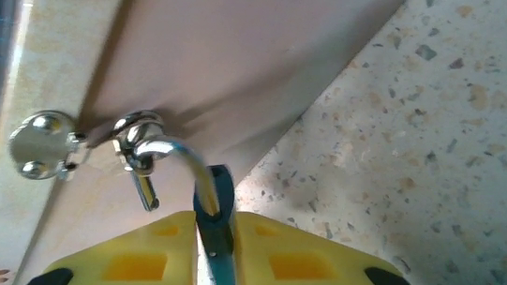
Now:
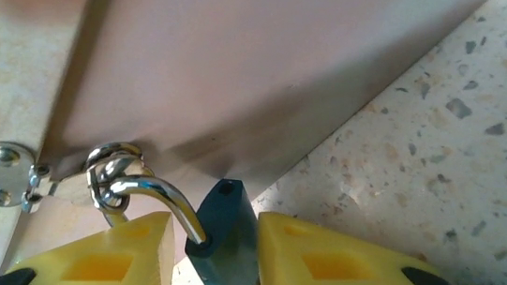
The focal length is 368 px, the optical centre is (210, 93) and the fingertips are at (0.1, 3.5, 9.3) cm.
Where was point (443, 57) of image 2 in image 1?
[409, 13]
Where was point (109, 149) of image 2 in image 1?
[135, 117]
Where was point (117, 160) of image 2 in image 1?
[144, 126]
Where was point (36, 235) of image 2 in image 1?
[62, 213]
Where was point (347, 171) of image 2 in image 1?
[338, 122]
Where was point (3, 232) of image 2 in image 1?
[35, 208]
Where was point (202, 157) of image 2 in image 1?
[214, 123]
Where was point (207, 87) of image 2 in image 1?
[219, 53]
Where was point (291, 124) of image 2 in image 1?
[288, 87]
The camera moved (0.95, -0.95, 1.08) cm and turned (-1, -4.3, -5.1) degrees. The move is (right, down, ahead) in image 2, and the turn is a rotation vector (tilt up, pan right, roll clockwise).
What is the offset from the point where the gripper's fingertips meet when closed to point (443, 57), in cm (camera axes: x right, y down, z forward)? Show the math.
Match in image 1: (409, 13)
Lens distortion: small
With the camera's turn undone = (409, 13) rotated by (1, 4.3, 5.1) degrees = (454, 23)
Parallax in y = 23 − 57 = -34 px
Pixels from centre = 23 − 93 = -70 px
Depth = (focal length × move down − pixels from centre × move ahead) / parallax = (368 × (-0.95) − (-70) × 1.08) / (-34) = (-349.6 − (-75.6)) / (-34) = -274 / (-34) = 8.1 cm
Right of the camera = (x − centre x) × depth / focal length = (443 − 210) × 8.1 / 368 = 5.1 cm
Down from the camera = (y − centre y) × depth / focal length = (57 − 93) × 8.1 / 368 = -0.8 cm
Offset = (right, down, depth) − fingertips = (5.1, -0.8, 8.1) − (0.1, 3.5, 9.3) = (5.0, -4.3, -1.2) cm
Between the fingers? no
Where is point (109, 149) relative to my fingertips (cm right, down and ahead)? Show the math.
Match in image 1: (135, 117)
Lens distortion: small
With the camera's turn undone = (135, 117) rotated by (1, 4.3, 5.1) degrees = (162, 105)
Parallax in x = 162 − 109 = 53 px
Pixels from centre = 162 − 210 = -48 px
Depth = (focal length × move right − pixels from centre × move ahead) / parallax = (368 × 0.95 − (-48) × 1.08) / 53 = (349.6 − (-51.84)) / 53 = 401.44 / 53 = 7.6 cm
Right of the camera = (x − centre x) × depth / focal length = (109 − 210) × 7.6 / 368 = -2.1 cm
Down from the camera = (y − centre y) × depth / focal length = (149 − 93) × 7.6 / 368 = 1.2 cm
Offset = (right, down, depth) − fingertips = (-2.1, 1.2, 7.6) − (0.1, 3.5, 9.3) = (-2.2, -2.3, -1.7) cm
Between the fingers? no
